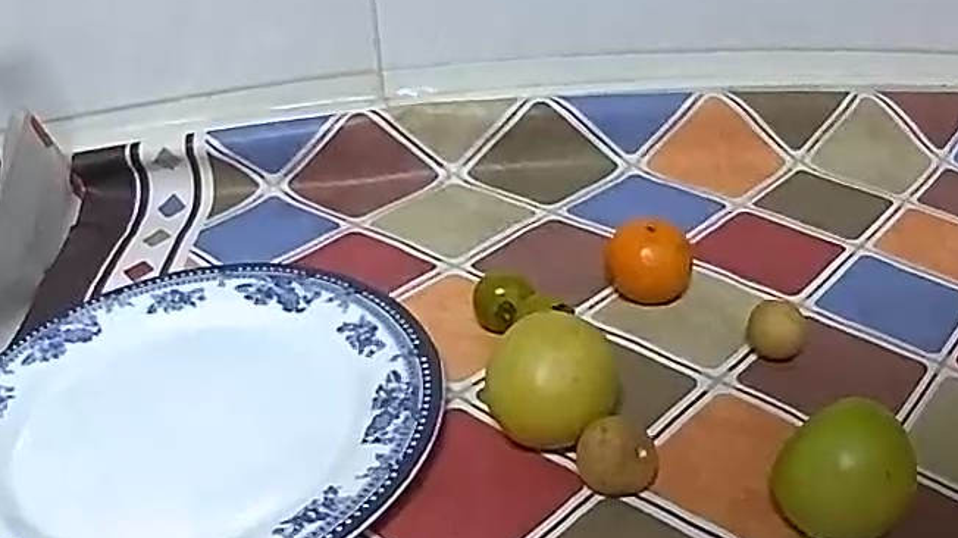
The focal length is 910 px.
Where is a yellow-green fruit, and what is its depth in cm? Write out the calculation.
Location: (551, 379)
Edges: (502, 428), (598, 332)
Apparent size = sqrt((598 - 502)**2 + (428 - 332)**2) = 136 px
Real size ~ 4.9 cm
Depth = focal length * real size / apparent size = 910 * 4.9 / 136 = 32.8 cm
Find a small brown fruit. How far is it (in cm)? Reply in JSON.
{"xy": [617, 456], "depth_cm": 30.9}
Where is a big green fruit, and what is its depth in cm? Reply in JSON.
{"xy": [845, 474], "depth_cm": 26.9}
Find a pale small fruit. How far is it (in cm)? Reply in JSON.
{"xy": [778, 330], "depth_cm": 36.7}
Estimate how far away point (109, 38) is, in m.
0.513
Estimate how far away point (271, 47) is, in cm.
52.8
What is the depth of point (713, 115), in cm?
53.0
